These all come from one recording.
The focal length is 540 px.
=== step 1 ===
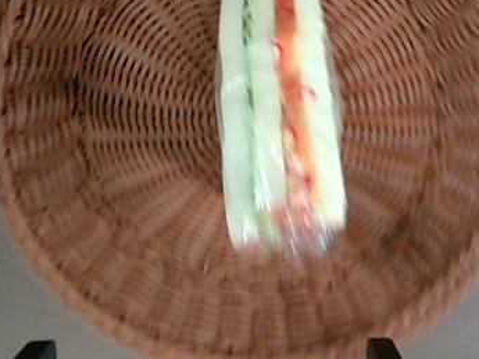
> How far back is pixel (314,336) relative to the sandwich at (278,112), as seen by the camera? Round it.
about 8 centimeters
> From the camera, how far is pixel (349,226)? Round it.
about 33 centimeters
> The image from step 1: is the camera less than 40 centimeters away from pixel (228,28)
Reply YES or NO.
YES
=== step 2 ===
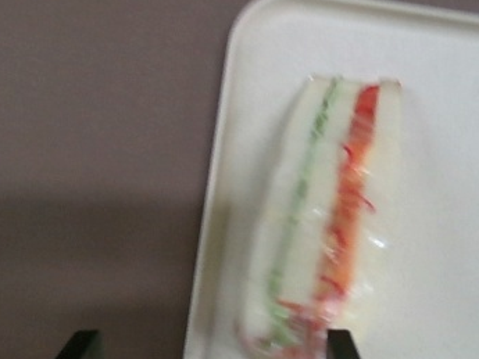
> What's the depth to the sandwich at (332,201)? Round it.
about 24 centimeters
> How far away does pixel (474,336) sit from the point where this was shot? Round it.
about 28 centimeters
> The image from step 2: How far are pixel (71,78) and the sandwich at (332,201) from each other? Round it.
about 15 centimeters
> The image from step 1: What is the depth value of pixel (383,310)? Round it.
about 31 centimeters
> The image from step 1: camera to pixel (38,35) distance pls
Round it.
about 29 centimeters
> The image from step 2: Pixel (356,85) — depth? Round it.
about 27 centimeters
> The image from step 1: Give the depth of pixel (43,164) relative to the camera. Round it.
about 31 centimeters
